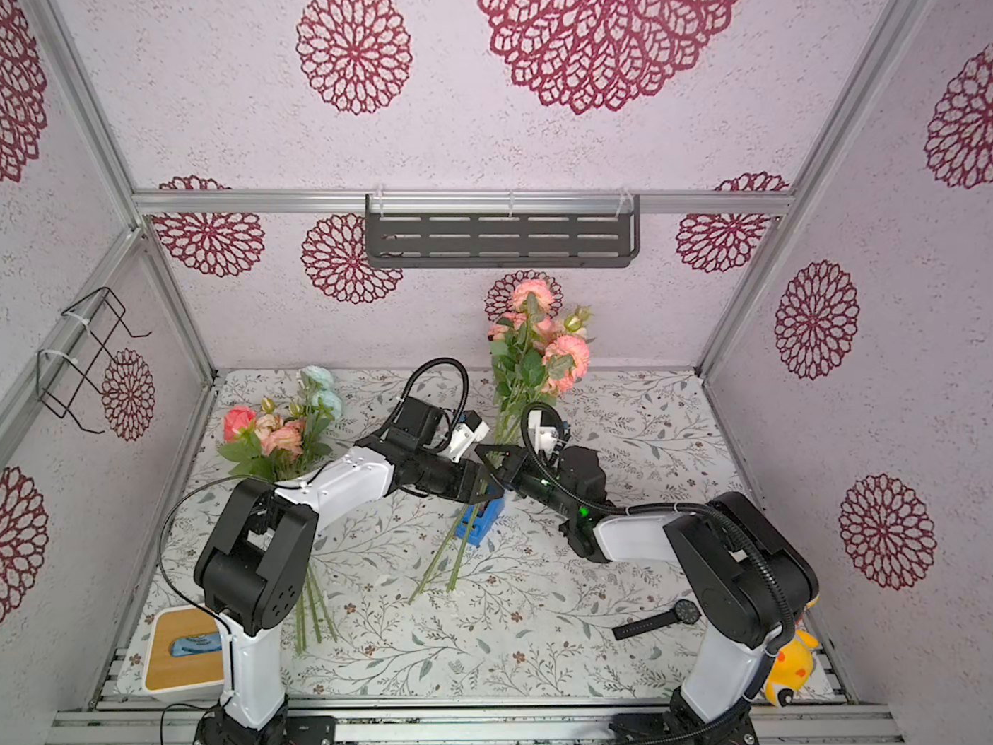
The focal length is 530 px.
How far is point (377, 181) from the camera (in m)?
0.929
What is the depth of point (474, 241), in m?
0.959
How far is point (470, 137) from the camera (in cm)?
87.9
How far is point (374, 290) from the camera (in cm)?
112.0
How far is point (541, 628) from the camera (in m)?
0.869
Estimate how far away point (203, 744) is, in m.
0.750
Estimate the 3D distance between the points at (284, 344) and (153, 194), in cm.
39.4
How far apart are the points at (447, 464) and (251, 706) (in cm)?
40.9
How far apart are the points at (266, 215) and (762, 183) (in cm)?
90.6
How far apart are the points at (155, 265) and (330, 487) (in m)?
0.716
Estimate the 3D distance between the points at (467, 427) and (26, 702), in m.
0.734
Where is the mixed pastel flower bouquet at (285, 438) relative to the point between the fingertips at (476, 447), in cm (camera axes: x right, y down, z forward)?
-35.7, -1.2, 10.3
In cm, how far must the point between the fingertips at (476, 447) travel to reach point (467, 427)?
7.4
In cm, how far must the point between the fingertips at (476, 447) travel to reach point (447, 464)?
10.3
